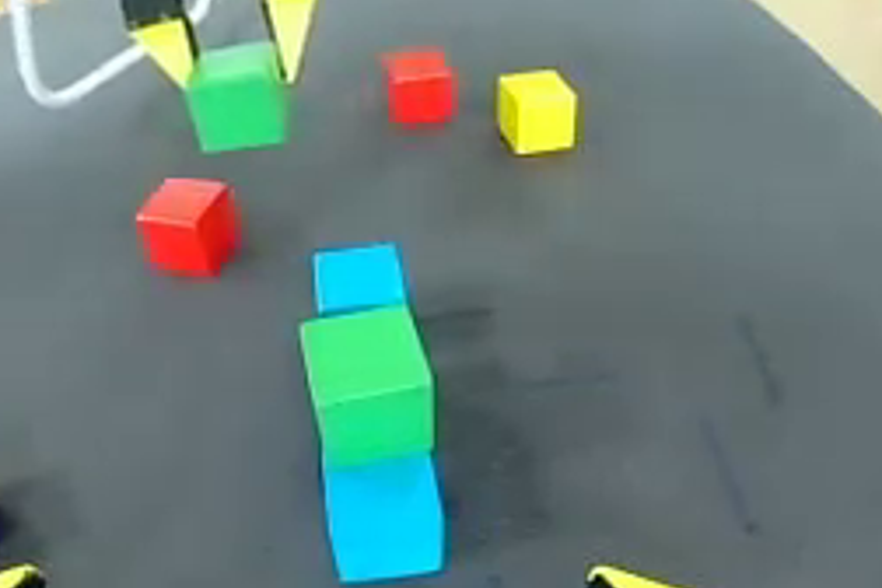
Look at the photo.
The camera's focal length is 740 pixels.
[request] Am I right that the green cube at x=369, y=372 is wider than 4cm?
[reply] No.
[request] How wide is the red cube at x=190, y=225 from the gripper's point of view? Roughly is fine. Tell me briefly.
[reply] Something like 4cm.
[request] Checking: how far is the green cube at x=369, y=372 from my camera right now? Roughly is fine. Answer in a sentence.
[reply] I'd say 19cm.
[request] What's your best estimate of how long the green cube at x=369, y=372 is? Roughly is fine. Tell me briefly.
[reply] Estimated 4cm.
